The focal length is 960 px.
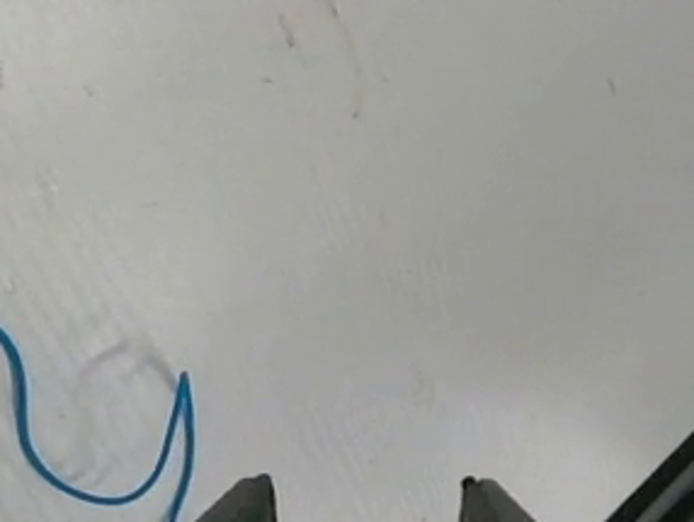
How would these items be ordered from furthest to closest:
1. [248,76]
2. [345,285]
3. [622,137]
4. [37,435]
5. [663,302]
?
[663,302] > [622,137] > [345,285] > [248,76] > [37,435]

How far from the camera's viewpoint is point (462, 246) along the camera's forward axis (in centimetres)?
31.2

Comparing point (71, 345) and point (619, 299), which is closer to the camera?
point (71, 345)

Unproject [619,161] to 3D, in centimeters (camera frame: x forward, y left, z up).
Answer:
(35.8, -10.1, 3.6)

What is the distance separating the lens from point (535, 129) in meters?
0.326

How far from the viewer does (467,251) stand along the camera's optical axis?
1.029ft

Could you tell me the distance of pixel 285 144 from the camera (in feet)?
0.867

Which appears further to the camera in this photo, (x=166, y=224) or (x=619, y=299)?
(x=619, y=299)

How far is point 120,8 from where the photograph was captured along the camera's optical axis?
23.1cm

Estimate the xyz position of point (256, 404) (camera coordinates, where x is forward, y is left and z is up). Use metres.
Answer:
(0.268, 0.026, -0.041)

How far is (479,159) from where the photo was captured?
311 millimetres

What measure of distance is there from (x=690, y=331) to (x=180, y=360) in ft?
0.811

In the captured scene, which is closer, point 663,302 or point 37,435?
point 37,435

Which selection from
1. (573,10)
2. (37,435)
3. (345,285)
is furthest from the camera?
(573,10)

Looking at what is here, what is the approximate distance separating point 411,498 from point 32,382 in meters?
0.139

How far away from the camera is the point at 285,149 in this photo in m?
0.265

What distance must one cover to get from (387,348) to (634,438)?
0.497 ft

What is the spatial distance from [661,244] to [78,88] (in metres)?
0.246

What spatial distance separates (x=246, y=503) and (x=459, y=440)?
0.205 meters

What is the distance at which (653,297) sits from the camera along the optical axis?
38.5cm

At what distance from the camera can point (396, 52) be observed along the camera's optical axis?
284 millimetres

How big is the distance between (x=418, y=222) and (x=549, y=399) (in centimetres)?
9.9

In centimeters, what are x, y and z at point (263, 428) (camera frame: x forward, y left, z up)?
(27.1, 2.4, -4.8)
